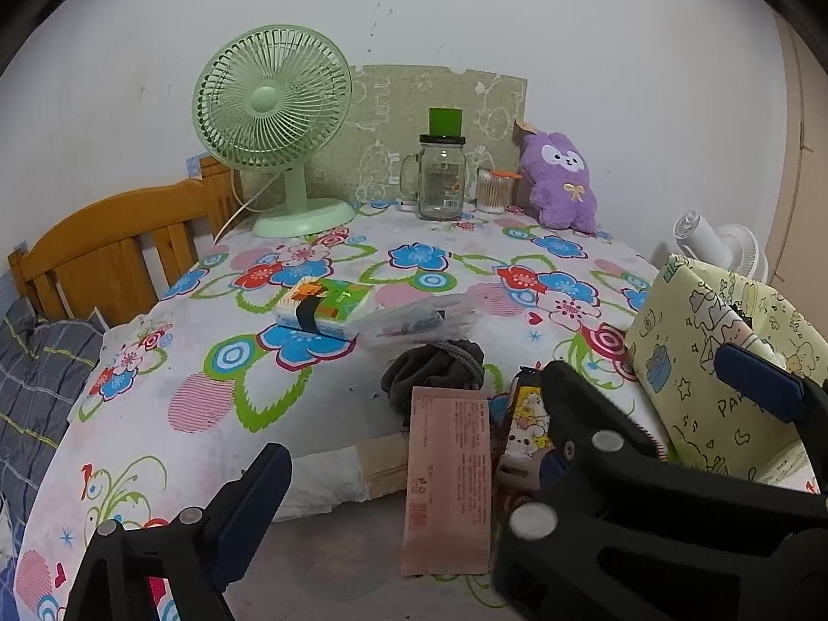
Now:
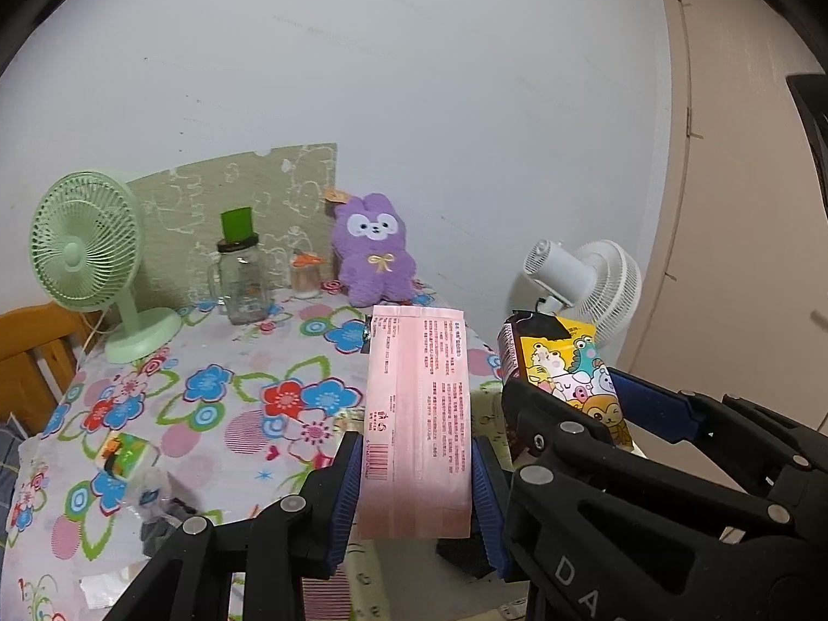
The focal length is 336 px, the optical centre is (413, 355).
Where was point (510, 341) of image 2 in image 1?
moved
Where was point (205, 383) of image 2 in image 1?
[416, 256]
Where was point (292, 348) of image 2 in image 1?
[503, 244]
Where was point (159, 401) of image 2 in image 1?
[355, 265]
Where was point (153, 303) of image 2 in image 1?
[313, 194]
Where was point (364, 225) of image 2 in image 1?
[558, 156]
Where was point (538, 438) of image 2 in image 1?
on the gripper
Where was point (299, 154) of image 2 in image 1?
[493, 81]
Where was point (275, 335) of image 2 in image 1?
[478, 232]
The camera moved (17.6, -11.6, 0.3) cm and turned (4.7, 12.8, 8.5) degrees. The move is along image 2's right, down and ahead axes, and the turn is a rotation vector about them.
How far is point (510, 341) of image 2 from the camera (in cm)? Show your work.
In image 1: it moved, so can't triangulate
Depth: about 15.0 cm
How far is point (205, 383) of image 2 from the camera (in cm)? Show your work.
In image 1: (416, 256)
Lens distortion: too large to triangulate
Depth: about 38.1 cm
